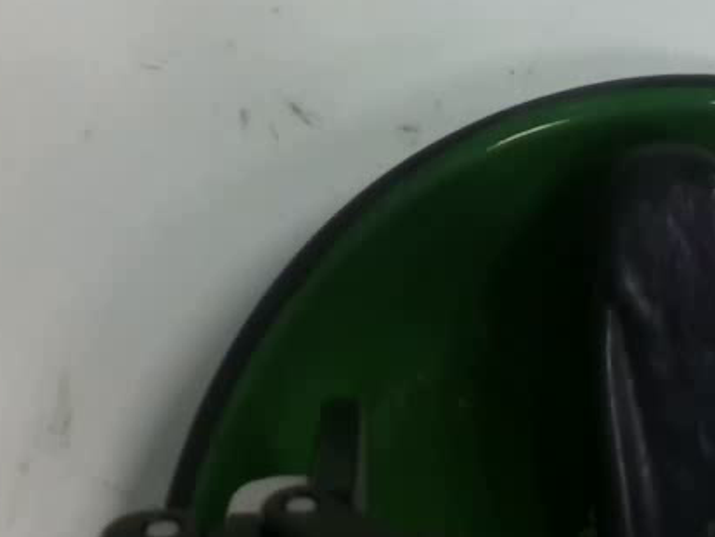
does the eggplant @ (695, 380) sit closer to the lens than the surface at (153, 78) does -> Yes.
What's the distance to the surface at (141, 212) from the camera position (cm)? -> The surface at (141, 212) sits about 24.5 cm away.
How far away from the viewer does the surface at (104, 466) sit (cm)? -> The surface at (104, 466) sits about 22.9 cm away.
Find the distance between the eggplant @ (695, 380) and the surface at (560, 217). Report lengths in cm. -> It's about 5.5 cm.
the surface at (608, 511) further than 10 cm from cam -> Yes.
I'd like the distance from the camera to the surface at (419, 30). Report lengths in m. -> 0.260 m or so.
